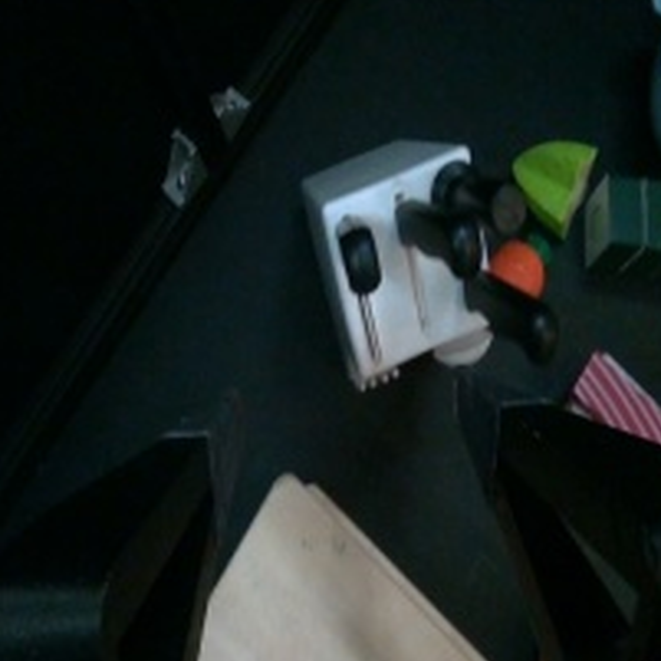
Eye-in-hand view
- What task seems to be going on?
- Handling toy kitchen items
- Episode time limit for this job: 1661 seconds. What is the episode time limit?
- 1661 seconds
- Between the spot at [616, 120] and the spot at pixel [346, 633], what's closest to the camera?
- Of the spot at [616, 120] and the spot at pixel [346, 633], nearest the camera position is the spot at pixel [346, 633].
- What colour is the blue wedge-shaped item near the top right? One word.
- Green
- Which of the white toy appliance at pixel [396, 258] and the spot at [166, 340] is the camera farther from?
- Comparing the white toy appliance at pixel [396, 258] with the spot at [166, 340], the object at greater depth is the spot at [166, 340].
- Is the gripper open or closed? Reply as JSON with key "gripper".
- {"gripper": "open"}
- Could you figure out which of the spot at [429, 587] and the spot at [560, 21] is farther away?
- Ranking the spot at [429, 587] and the spot at [560, 21] by depth, the farther comes out as the spot at [560, 21].
